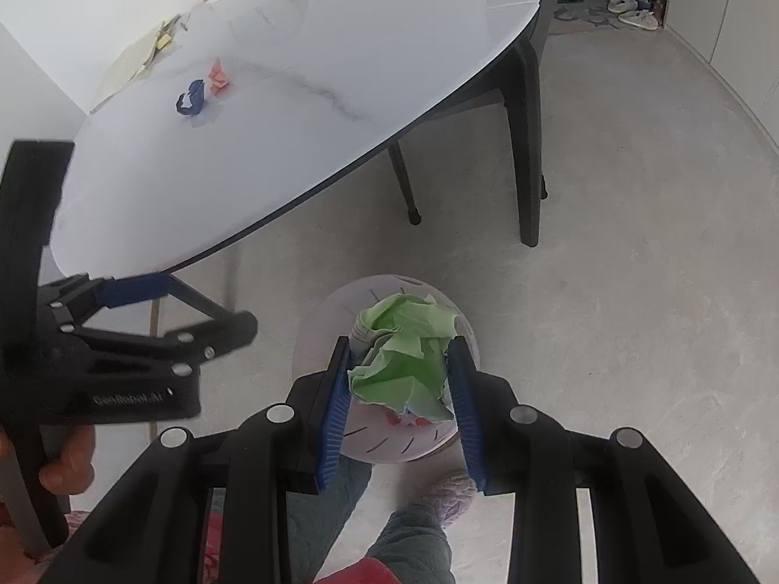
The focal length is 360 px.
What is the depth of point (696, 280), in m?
0.80
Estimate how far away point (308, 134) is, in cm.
32.7
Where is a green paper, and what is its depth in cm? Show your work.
Position in the image: (401, 374)
Opposite edges: (400, 413), (405, 294)
Apparent span = √((405 − 400)² + (413 − 294)²) = 119 px
True span ≈ 4.3 cm
Distance = focal length × true span / apparent span = 360 × 4.3 / 119 = 13.0 cm
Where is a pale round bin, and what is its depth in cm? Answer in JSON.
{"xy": [375, 438], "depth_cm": 47.1}
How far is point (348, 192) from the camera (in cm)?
122.5
